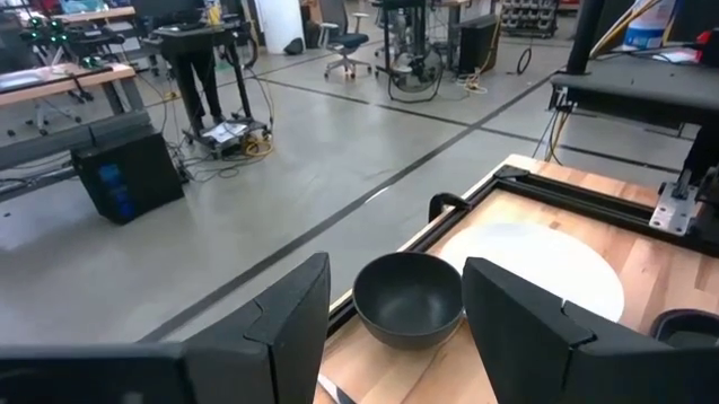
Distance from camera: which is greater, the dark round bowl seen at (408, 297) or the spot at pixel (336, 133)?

The spot at pixel (336, 133).

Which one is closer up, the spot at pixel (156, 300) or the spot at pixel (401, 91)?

The spot at pixel (156, 300).

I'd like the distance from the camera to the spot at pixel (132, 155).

2.22 meters.

